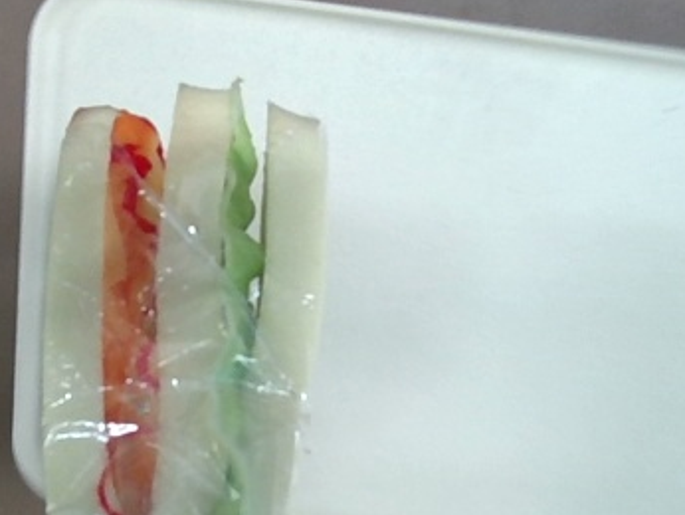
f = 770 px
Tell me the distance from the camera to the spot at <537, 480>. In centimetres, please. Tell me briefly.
About 39.1 centimeters from the camera.
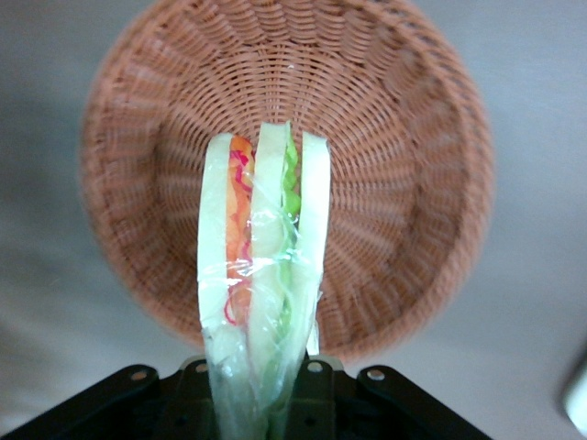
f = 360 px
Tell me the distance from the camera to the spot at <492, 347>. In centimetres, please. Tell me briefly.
About 33.4 centimeters from the camera.
